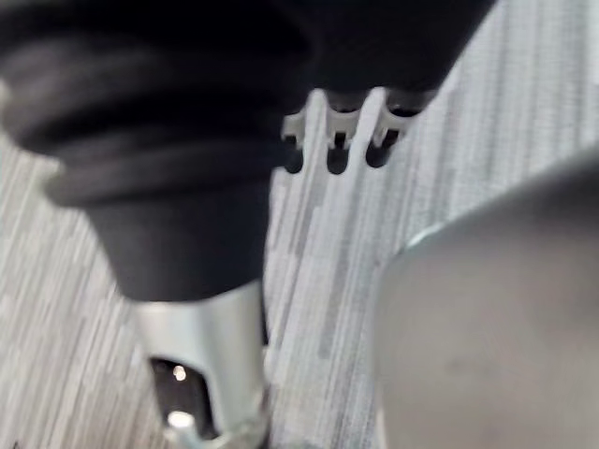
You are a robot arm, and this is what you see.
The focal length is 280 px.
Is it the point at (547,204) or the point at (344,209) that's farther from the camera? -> point at (344,209)
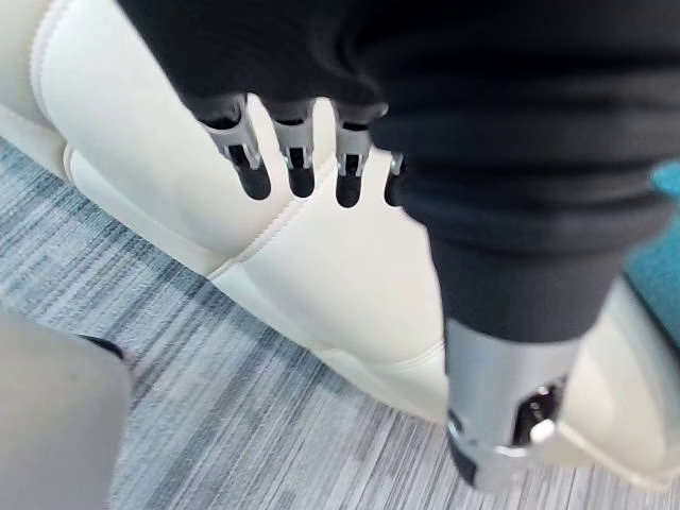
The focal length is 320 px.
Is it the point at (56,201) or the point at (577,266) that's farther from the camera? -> point at (56,201)
